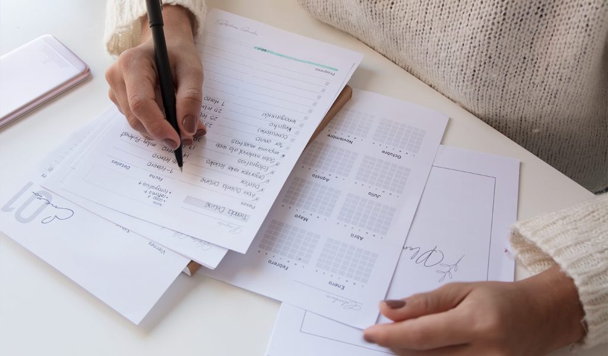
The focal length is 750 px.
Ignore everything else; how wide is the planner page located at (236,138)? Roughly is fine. 169 mm.
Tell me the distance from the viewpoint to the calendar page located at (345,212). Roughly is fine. 697 mm.
